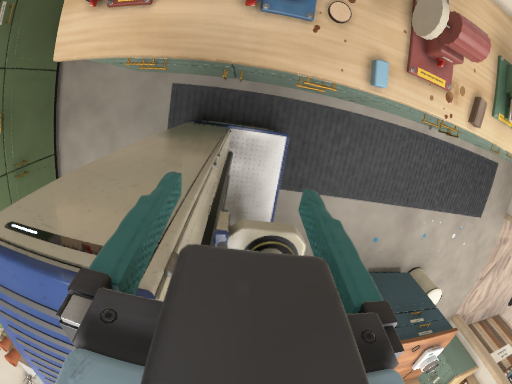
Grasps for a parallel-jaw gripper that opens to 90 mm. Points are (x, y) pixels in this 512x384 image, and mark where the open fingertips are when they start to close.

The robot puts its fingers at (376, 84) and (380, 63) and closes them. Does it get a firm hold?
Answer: No

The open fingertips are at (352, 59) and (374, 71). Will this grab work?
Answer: No

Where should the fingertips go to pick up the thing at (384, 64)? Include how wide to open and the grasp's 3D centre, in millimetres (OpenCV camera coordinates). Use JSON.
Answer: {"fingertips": [[367, 61], [389, 70]], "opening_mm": 80, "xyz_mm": [363, -373, 624]}

